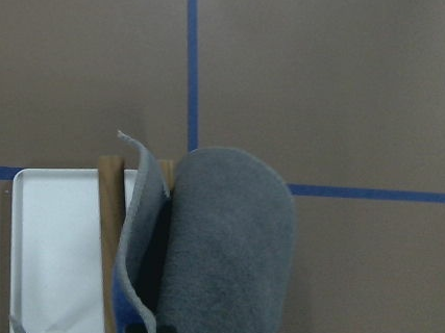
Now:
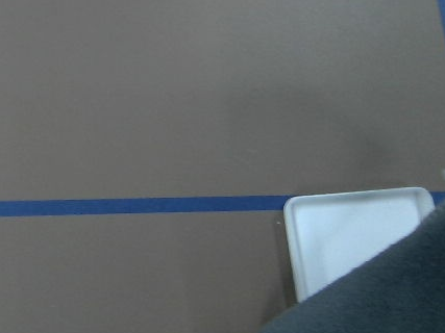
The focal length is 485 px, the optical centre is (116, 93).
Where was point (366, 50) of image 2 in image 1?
[117, 48]
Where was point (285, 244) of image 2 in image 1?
[7, 210]
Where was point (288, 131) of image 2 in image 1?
[31, 110]
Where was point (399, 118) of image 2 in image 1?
[134, 110]
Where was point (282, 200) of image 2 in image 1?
[14, 171]
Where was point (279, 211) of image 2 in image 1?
[10, 181]
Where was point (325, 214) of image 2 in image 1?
[50, 187]
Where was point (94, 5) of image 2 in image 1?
out of view
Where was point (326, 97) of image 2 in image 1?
[73, 84]
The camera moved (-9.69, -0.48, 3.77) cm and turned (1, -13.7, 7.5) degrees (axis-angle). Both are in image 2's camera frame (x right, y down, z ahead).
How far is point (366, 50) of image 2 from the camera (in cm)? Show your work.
Same point in image 1: (117, 48)
Lens distortion: small
With the camera's turn undone = (117, 48) rotated by (-1, 13.7, -7.5) degrees = (229, 48)
Shift in x = 229 - 366 = -137 px
Pixels from centre = 229 - 116 = 113 px
Depth = (focal length * move right - pixels from centre * move ahead) / shift = (485 * (-9.69) - 113 * 3.77) / (-137) = (-4699.65 - 426.01) / (-137) = -5125.66 / (-137) = 37.4 cm
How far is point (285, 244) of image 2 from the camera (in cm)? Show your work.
Same point in image 1: (7, 210)
Lens distortion: small
With the camera's turn undone = (7, 210) rotated by (-1, 13.7, -7.5) degrees = (141, 222)
Shift in x = 141 - 285 = -144 px
Pixels from centre = 141 - 116 = 25 px
Depth = (focal length * move right - pixels from centre * move ahead) / shift = (485 * (-9.69) - 25 * 3.77) / (-144) = (-4699.65 - 94.25) / (-144) = -4793.9 / (-144) = 33.3 cm
